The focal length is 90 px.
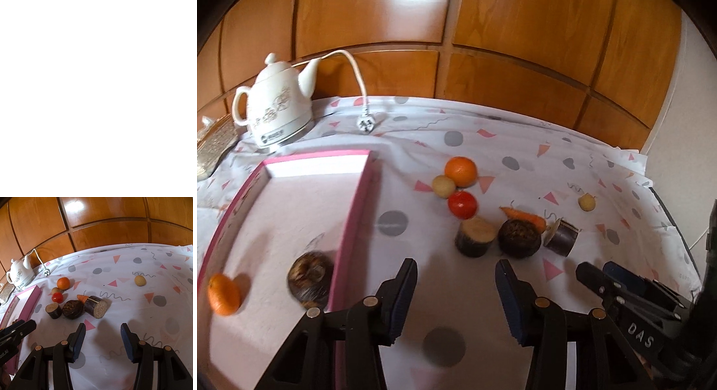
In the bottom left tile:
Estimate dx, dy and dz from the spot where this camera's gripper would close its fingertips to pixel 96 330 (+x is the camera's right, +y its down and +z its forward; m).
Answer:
(-0.011, 0.016, 0.020)

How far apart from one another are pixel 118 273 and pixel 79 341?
0.22 meters

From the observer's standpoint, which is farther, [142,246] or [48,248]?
[48,248]

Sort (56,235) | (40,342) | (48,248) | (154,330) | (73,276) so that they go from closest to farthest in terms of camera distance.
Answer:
(154,330) < (40,342) < (73,276) < (56,235) < (48,248)

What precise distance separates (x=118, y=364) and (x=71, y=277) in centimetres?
27.7

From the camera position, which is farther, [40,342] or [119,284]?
[119,284]

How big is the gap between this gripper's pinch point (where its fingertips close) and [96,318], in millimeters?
31

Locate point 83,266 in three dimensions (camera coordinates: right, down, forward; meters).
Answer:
(-0.047, -0.094, 0.311)

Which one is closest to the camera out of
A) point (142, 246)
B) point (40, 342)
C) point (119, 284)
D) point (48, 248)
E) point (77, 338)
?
point (77, 338)

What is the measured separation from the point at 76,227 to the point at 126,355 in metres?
0.51

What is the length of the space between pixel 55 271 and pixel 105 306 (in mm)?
327

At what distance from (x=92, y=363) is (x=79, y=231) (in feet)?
1.60

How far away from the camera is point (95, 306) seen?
144 millimetres

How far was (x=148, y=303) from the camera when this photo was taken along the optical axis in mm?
158

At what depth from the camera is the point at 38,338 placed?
150mm

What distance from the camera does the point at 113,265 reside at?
0.951 feet

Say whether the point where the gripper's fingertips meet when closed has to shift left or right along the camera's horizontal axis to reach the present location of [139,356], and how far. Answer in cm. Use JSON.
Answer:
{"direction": "right", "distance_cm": 2.5}

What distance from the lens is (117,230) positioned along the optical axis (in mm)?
347

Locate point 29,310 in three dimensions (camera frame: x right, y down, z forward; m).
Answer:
(-0.208, 0.048, 0.221)

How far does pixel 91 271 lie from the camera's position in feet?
0.97

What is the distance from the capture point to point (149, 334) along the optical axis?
0.374 ft

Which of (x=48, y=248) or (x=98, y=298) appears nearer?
(x=98, y=298)

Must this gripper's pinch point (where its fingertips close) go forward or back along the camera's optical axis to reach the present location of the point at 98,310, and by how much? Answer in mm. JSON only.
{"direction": "forward", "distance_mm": 24}

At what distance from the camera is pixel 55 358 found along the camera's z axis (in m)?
0.05

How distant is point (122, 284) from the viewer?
218 millimetres

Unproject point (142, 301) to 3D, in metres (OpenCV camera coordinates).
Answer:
(0.092, 0.014, 0.166)

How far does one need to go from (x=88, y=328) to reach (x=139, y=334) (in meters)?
0.09
